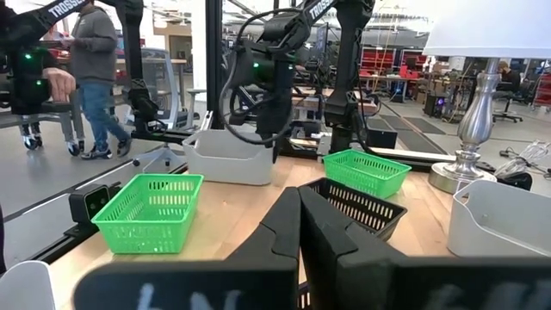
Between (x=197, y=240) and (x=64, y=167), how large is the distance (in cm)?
274.4

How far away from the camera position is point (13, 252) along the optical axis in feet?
4.897

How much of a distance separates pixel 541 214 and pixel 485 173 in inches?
8.45

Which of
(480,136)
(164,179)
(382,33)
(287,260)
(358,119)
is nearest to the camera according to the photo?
(287,260)

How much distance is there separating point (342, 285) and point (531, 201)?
0.517 metres

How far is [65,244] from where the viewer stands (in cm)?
37.4

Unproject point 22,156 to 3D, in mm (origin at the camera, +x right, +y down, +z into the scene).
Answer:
(-2419, 20, 2660)

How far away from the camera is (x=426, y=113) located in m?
4.512

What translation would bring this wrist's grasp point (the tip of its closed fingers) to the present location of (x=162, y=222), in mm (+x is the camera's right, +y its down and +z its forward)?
(-148, 65, 231)

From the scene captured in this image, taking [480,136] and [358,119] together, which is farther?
[358,119]

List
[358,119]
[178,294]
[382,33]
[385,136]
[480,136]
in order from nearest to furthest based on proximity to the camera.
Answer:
[178,294]
[480,136]
[358,119]
[385,136]
[382,33]

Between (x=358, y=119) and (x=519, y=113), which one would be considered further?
(x=519, y=113)

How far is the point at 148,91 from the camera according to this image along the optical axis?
0.828 metres

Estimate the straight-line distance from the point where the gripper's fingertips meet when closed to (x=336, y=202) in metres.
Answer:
0.396

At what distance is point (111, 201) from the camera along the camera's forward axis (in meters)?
0.382

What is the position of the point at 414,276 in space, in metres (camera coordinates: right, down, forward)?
(0.018, 0.016, 0.036)

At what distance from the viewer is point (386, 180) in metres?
0.515

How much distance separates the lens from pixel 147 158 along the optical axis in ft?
8.982

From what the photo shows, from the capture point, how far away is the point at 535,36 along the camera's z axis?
0.440 meters

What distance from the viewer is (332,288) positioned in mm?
68

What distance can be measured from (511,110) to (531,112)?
0.964ft

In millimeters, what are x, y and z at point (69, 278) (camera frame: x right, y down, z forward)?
(-239, 145, 322)

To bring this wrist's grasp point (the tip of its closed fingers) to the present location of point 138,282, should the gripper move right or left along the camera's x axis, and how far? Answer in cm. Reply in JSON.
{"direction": "left", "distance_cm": 2.8}

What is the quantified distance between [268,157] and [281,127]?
67 mm

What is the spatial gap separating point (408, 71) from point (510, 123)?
1.792 meters

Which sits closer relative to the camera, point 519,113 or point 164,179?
point 164,179

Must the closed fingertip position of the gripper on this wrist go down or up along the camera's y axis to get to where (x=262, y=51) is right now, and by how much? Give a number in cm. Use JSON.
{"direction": "up", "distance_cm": 20.8}
